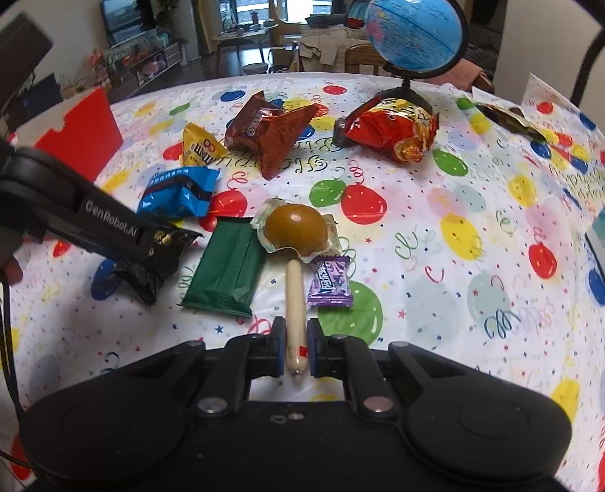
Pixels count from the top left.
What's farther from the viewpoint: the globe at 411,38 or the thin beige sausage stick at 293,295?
the globe
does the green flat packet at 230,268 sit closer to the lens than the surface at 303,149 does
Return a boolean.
true
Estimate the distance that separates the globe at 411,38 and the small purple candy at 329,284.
about 31.3 cm
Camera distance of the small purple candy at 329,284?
about 18.2 cm
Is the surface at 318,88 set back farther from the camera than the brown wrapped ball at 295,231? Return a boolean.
true
